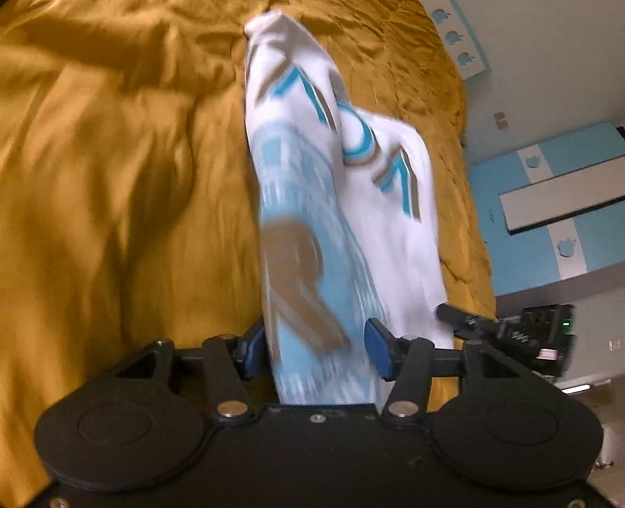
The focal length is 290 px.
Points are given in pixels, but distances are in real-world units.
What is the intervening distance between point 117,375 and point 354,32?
2.376 feet

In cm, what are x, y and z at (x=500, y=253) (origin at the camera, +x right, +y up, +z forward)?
(120.9, -0.3, 164.5)

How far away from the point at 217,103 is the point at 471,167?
92.79 inches

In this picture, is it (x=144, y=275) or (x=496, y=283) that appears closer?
(x=144, y=275)

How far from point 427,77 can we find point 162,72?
1.36 m

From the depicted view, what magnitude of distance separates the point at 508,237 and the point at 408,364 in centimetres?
200.7

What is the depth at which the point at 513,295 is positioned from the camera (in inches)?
61.31

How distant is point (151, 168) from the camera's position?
0.13 m

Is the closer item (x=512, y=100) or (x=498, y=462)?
(x=498, y=462)

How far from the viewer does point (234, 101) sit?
0.19 meters

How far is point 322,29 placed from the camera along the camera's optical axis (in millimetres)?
351

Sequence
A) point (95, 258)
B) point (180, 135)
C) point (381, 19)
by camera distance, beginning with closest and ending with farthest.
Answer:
point (95, 258) → point (180, 135) → point (381, 19)

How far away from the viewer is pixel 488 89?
4.830ft

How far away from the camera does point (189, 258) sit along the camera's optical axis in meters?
0.14

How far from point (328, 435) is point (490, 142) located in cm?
242.8

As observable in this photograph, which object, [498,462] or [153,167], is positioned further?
[153,167]

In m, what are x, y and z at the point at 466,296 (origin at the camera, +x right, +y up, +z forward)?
(0.308, -0.088, 0.538)

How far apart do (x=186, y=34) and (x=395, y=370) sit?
26.4cm

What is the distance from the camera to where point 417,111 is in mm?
693

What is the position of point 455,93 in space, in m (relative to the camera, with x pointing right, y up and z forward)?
(0.754, 0.870, 1.278)

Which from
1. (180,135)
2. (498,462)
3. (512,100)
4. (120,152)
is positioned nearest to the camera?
(498,462)

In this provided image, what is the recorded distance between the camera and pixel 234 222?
0.541ft

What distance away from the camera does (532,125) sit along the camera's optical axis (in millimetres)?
1595
